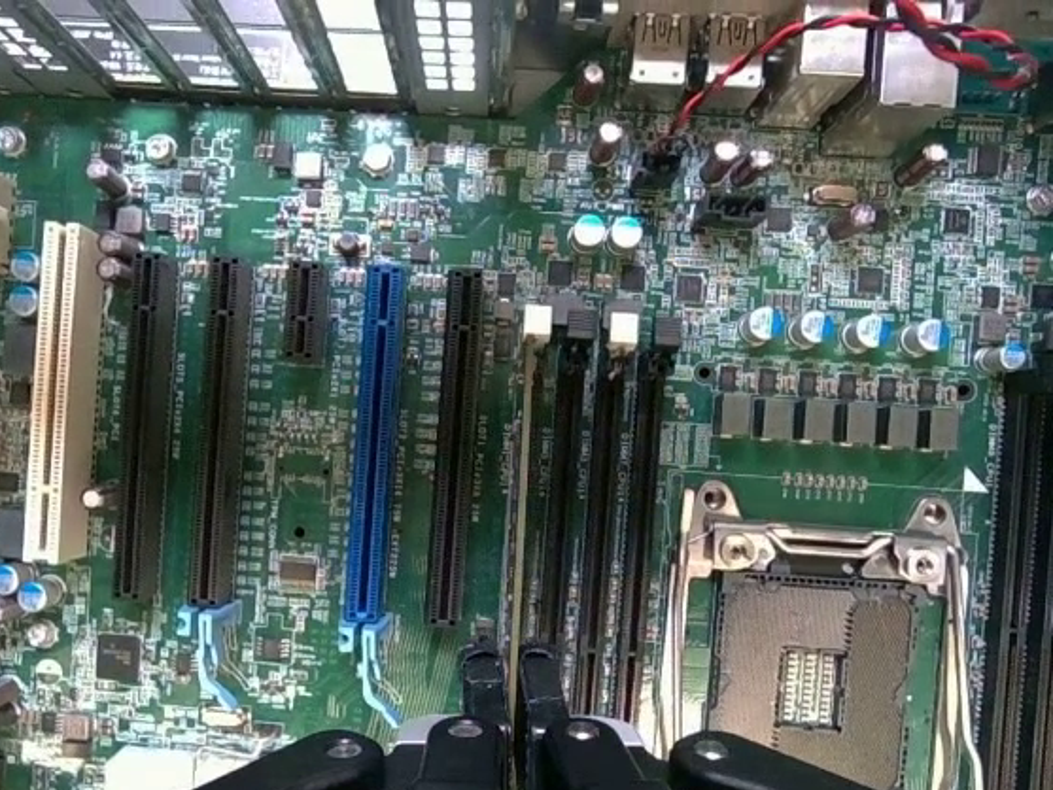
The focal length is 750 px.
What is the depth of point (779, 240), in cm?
19.0
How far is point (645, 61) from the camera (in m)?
0.176
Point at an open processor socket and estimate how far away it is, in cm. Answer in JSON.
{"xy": [817, 660], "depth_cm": 18.9}
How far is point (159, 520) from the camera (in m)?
0.196
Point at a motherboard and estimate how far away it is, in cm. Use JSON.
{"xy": [295, 473], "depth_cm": 19.7}
